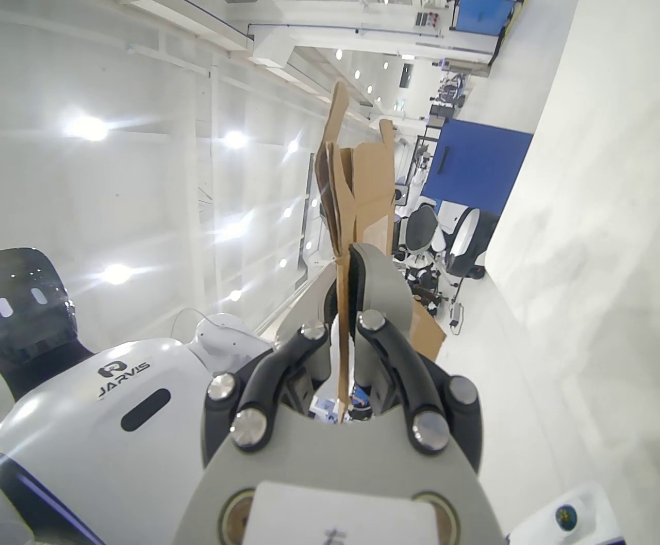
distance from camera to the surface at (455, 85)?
5.45m
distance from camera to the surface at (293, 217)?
6.99m
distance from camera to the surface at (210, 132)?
4.66m
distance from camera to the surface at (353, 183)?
0.13m
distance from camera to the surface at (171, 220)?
4.23m
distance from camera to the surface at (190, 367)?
0.41m
